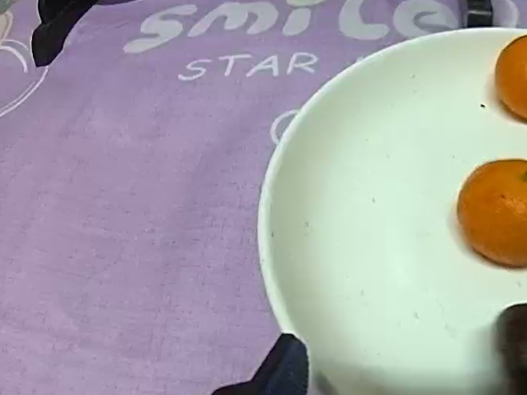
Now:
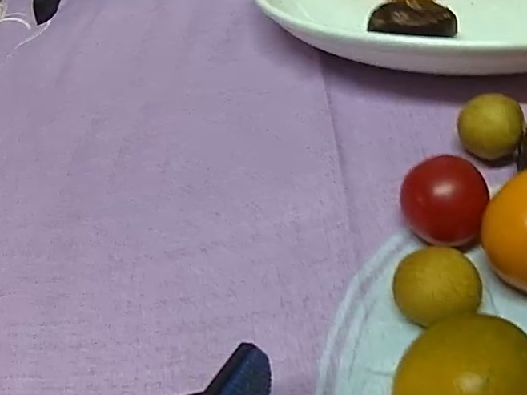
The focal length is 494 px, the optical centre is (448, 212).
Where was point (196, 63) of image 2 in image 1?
[181, 303]
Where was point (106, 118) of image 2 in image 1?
[64, 359]
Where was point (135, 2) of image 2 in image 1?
[133, 103]
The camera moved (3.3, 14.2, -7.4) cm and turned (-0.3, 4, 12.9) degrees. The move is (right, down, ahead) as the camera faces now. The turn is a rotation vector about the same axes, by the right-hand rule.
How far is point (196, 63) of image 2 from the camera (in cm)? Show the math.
In image 1: (181, 303)
Lens distortion: too large to triangulate
Depth by eye ≈ 23.9 cm
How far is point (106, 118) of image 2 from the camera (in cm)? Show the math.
In image 1: (64, 359)
Lens distortion: too large to triangulate
Depth by eye ≈ 21.0 cm
